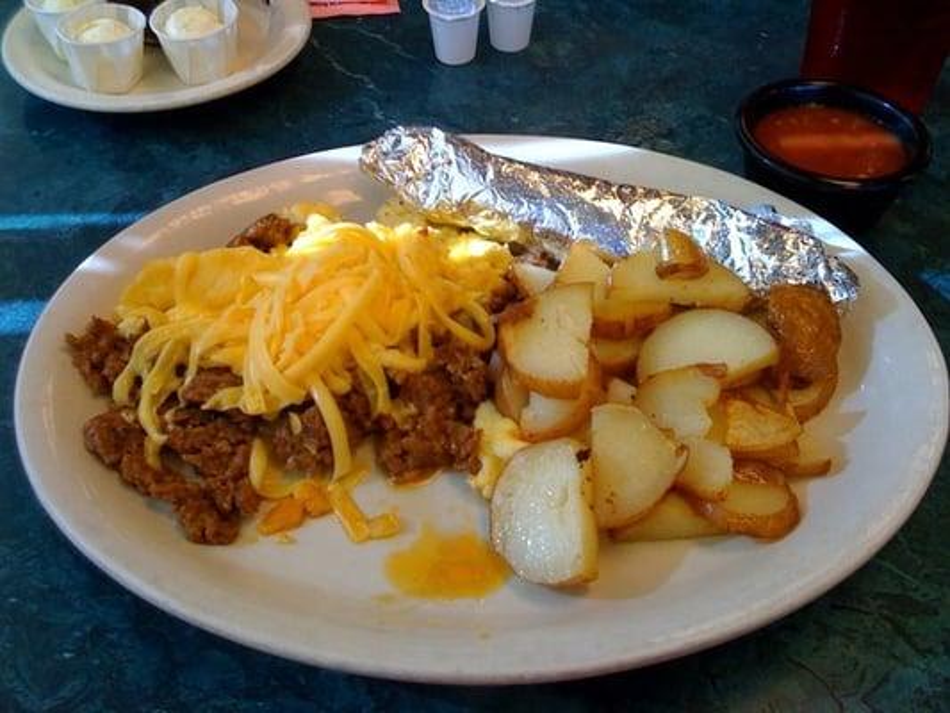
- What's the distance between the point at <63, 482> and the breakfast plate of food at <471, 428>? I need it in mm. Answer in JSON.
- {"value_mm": 140}
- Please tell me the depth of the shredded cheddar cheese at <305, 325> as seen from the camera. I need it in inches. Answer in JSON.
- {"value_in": 20.5}
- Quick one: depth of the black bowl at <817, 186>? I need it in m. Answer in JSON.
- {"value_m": 0.588}
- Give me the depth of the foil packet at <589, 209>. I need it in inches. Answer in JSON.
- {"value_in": 22.6}
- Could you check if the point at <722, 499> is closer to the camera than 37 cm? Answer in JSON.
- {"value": false}
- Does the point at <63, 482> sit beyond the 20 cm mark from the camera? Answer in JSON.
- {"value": true}
